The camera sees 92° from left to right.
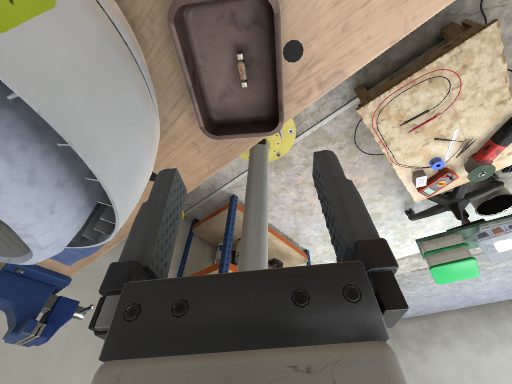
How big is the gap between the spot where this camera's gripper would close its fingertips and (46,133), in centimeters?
11.2

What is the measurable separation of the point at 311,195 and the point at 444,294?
2.17 metres

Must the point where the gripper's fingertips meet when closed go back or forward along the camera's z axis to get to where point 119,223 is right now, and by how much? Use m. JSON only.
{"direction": "forward", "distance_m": 0.060}

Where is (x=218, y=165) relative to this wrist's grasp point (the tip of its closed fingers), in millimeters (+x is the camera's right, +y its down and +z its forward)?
(-44, -24, 194)

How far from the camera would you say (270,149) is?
4.056 ft

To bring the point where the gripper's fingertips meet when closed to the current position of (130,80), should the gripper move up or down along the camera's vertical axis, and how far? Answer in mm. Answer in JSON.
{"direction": "up", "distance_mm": 62}

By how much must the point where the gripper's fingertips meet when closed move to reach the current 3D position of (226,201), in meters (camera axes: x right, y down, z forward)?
(-0.198, 0.076, 1.565)

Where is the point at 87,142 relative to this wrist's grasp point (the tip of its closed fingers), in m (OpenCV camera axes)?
(-0.085, -0.016, 0.001)

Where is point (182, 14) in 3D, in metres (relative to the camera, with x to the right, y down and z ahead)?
(-0.060, -0.146, 0.202)

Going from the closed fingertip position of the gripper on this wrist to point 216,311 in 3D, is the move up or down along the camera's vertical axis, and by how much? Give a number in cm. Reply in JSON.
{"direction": "down", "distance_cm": 4.1}

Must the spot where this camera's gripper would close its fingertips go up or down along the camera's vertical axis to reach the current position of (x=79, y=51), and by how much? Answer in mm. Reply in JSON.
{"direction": "up", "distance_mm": 61}

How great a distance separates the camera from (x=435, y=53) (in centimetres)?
86.1

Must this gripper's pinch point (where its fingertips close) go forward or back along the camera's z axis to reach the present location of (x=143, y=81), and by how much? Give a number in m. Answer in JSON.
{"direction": "forward", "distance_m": 0.049}

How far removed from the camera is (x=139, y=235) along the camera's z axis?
9.6cm

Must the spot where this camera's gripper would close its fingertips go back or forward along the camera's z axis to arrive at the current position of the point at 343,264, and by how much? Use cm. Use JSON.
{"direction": "back", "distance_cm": 6.2}

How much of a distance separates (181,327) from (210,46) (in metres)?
0.23

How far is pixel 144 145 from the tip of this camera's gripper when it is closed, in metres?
0.10

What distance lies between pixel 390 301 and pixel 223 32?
0.23 metres

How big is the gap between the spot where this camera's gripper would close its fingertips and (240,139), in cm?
17.3

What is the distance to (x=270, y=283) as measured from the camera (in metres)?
0.07
